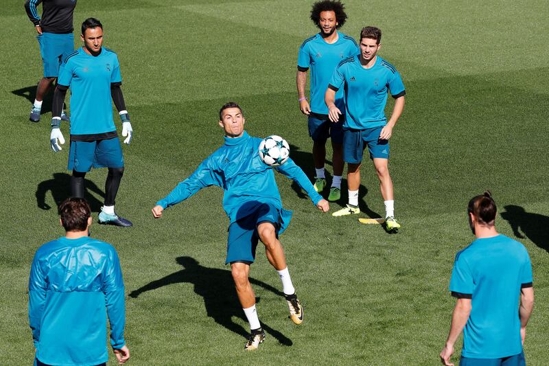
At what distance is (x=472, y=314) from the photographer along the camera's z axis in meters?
13.0

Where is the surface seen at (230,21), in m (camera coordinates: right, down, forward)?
(-1.25, -4.56, 51.22)

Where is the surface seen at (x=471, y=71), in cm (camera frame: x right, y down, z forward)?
(452, -256, 4166)

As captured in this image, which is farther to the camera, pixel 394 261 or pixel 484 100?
pixel 484 100

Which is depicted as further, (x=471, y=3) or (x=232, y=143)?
(x=471, y=3)

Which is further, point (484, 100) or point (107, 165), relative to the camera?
point (484, 100)

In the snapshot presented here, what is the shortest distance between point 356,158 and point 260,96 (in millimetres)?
12880

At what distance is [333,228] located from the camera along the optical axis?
961 inches

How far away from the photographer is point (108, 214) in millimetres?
24422

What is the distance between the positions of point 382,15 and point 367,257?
31.8m

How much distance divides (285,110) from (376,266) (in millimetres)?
14154

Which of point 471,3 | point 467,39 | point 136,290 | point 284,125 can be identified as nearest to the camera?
point 136,290

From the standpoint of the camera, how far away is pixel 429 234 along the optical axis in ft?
77.9

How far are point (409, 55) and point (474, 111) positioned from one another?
9710 millimetres

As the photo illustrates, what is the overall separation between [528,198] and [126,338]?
9.64 m

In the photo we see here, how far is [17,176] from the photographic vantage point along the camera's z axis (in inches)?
1111

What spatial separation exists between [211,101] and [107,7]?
1797 cm

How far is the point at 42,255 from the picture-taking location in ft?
42.5

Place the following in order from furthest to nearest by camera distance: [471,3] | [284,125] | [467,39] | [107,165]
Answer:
[471,3]
[467,39]
[284,125]
[107,165]

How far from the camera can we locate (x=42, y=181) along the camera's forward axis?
91.5 feet

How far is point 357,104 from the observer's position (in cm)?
2431

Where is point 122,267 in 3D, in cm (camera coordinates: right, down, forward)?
(-183, 102, 2181)

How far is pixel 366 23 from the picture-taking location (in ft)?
169
